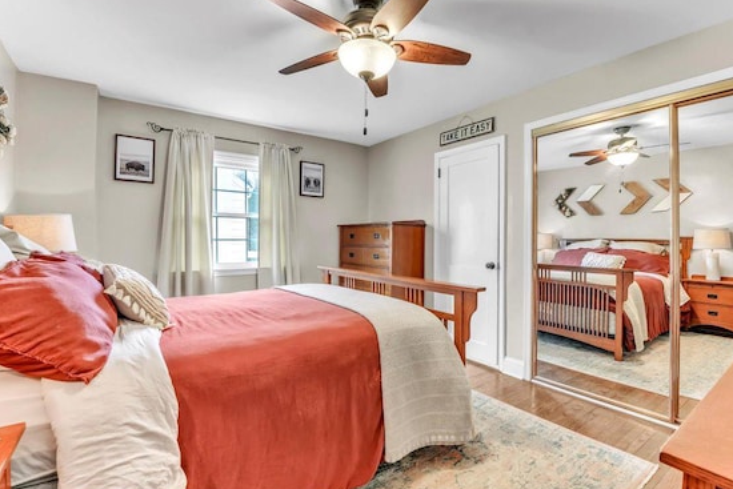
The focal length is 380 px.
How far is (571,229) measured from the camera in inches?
109

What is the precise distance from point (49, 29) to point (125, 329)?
6.57 feet

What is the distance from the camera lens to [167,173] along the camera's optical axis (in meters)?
3.59

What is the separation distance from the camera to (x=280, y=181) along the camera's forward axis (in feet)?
13.6

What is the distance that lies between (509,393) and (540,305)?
2.44 feet

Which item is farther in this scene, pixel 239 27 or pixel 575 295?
pixel 575 295

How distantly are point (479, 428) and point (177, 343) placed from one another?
170 centimetres

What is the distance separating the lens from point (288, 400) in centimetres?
142

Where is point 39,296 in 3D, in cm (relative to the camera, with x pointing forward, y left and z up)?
(112, 94, -15)

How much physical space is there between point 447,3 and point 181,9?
1.40 meters

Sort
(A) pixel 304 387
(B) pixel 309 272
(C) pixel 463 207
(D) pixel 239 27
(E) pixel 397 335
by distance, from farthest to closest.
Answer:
(B) pixel 309 272 > (C) pixel 463 207 > (D) pixel 239 27 > (E) pixel 397 335 > (A) pixel 304 387

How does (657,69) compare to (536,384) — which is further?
(536,384)

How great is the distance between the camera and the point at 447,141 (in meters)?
3.71

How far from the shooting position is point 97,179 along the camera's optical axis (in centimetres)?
334

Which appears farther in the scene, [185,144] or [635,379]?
[185,144]

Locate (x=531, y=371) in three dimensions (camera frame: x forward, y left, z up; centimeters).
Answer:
(292, -132, -102)

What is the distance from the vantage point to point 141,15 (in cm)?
214

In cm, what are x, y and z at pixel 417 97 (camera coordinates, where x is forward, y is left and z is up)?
(321, -44, 123)

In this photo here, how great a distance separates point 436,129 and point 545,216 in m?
1.53

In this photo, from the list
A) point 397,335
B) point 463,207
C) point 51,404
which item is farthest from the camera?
point 463,207

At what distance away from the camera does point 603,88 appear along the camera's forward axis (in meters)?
2.56

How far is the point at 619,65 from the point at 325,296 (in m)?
2.46

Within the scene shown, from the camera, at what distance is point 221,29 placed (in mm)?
2260
